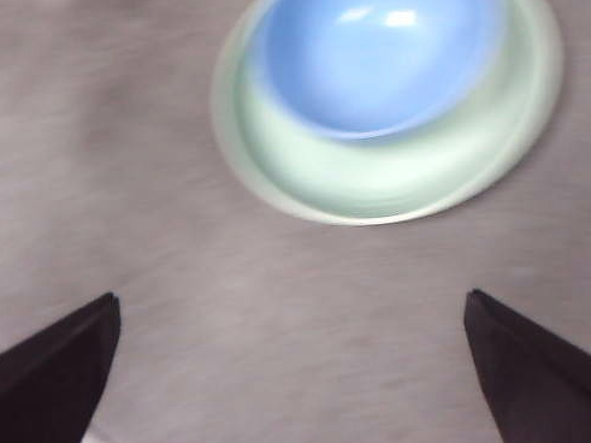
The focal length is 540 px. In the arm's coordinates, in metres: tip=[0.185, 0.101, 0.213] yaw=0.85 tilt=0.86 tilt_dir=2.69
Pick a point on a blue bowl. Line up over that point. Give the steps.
Blue bowl: at (379, 29)
Where the gripper would land: (395, 385)
Offset right in the image ≈ 0.007 m, ignoring height (the point only appears left of the landing spot because of the viewpoint)
Offset up in the image ≈ 0.227 m
Image right, in the arm's axes = (cos(yaw), sin(yaw)) = (cos(0.85), sin(0.85)) = (0.660, 0.751)
Image up, in the arm's axes = (-sin(yaw), cos(yaw)) = (-0.751, 0.660)
Move = offset right · image right + offset up · image up = 0.007 · (0.660, 0.751) + 0.227 · (-0.751, 0.660) = (-0.166, 0.155) m
Goal = tip + move = (0.185, 0.101) + (-0.166, 0.155) = (0.019, 0.256) m
Length of the move = √((-0.166)² + 0.155²) = 0.227 m
Lined up already (within 0.02 m)? 0.227 ≥ 0.02, so no
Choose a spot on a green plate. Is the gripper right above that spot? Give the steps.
Green plate: at (379, 187)
Where the gripper would land: (395, 385)
Offset right in the image ≈ 0.000 m
Offset up in the image ≈ 0.112 m
Image right, in the arm's axes = (cos(yaw), sin(yaw)) = (cos(0.85), sin(0.85)) = (0.660, 0.751)
Image up, in the arm's axes = (-sin(yaw), cos(yaw)) = (-0.751, 0.660)
Move = offset right · image right + offset up · image up = 0.000 · (0.660, 0.751) + 0.112 · (-0.751, 0.660) = (-0.084, 0.074) m
Goal = tip + move = (0.185, 0.101) + (-0.084, 0.074) = (0.101, 0.175) m
Length of the move = √((-0.084)² + 0.074²) = 0.112 m
Lined up (within 0.02 m)? 0.112 ≥ 0.02, so no
